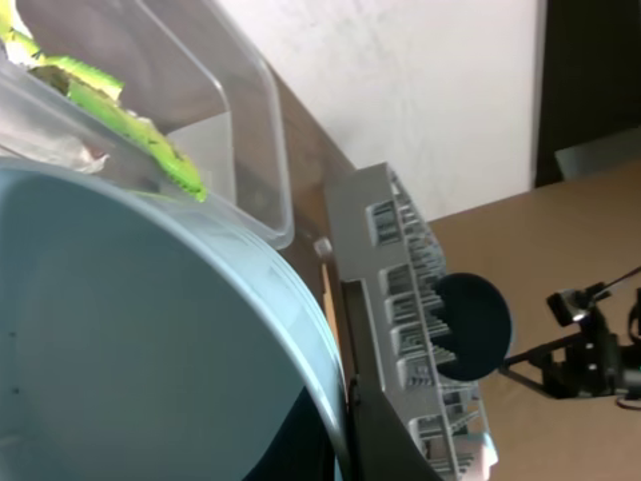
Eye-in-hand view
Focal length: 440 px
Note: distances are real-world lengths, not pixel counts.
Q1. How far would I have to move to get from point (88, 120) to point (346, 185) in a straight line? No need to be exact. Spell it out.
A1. Fifty-two centimetres.

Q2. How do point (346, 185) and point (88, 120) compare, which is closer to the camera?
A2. Point (88, 120).

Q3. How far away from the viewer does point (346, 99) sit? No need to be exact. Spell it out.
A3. Sixty-eight centimetres.

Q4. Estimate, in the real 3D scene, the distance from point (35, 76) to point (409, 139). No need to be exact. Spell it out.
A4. Seventy-four centimetres.

